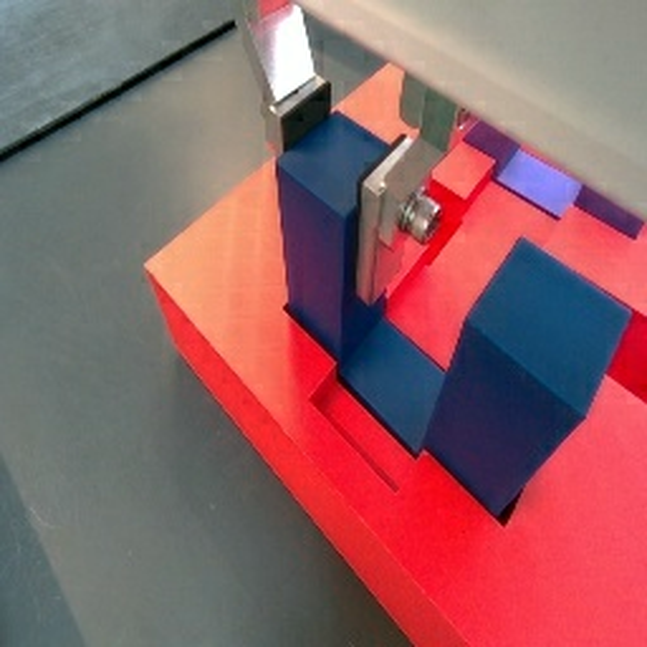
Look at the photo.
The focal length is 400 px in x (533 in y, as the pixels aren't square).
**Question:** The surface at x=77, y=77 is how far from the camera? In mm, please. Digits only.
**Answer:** 336

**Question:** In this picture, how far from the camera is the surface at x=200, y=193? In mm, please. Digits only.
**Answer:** 290

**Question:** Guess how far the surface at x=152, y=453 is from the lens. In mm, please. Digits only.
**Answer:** 198

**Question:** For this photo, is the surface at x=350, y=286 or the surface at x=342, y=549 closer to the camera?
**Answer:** surface at x=350, y=286

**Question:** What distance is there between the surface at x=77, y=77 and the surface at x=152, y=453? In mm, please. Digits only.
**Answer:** 279

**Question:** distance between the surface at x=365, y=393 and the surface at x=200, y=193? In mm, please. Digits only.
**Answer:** 186

